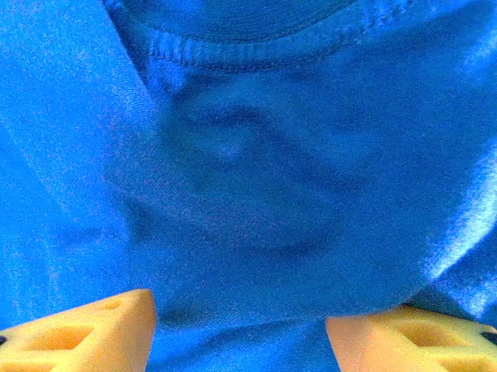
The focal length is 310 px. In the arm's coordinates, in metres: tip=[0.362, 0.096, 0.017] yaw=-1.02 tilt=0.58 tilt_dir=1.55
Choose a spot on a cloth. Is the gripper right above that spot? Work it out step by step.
Cloth: at (256, 155)
Going straight down, the gripper lands at: (250, 304)
Offset right in the image ≈ -0.001 m
Offset up in the image ≈ 0.045 m
Image right, in the arm's axes = (cos(yaw), sin(yaw)) = (cos(-1.02), sin(-1.02)) = (0.523, -0.852)
Image up, in the arm's axes = (-sin(yaw), cos(yaw)) = (0.852, 0.523)
Move = offset right · image right + offset up · image up = -0.001 · (0.523, -0.852) + 0.045 · (0.852, 0.523) = (0.038, 0.024) m
Target = tip + move = (0.362, 0.096) + (0.038, 0.024) = (0.400, 0.120) m
Distance to move = √(0.038² + 0.024²) = 0.045 m
Lined up (within 0.02 m)? 0.045 ≥ 0.02, so no
